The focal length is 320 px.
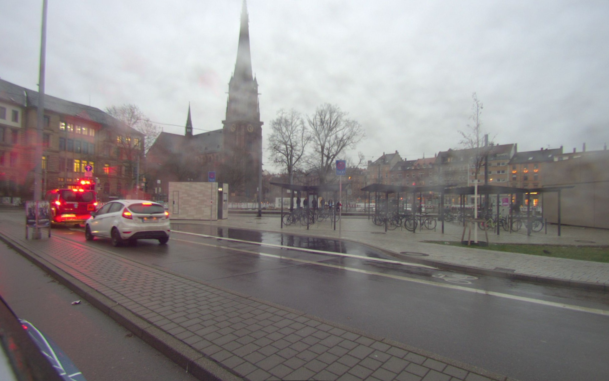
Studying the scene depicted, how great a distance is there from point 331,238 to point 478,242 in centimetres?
571

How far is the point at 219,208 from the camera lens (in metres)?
24.6

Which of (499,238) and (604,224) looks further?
(604,224)

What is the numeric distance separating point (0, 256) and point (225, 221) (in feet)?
54.1

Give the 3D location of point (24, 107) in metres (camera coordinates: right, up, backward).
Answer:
(-55.69, 16.14, -64.14)

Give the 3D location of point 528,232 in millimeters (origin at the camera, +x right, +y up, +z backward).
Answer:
(12812, -2342, -17735)

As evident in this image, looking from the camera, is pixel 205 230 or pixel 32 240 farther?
pixel 205 230

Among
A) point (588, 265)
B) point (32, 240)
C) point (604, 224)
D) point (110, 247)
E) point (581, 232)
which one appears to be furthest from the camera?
point (604, 224)

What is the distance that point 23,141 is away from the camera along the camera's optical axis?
6411 centimetres

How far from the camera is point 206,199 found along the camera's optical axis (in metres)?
23.3

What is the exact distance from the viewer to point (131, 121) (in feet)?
209

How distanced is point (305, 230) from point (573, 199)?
19337 mm

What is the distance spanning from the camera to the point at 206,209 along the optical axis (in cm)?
2329

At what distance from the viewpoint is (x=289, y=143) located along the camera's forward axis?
63737 mm

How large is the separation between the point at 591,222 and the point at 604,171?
3.31m

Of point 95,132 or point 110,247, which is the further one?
point 95,132

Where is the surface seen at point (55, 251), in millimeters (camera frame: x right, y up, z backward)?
(-6350, -1560, -8232)

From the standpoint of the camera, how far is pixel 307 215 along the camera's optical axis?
21025mm

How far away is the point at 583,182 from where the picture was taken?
21.2m

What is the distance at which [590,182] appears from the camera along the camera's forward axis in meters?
20.4

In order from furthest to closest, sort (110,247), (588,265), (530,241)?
(530,241) → (110,247) → (588,265)

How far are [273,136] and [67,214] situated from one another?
53.3 metres

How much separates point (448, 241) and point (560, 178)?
15.8 m
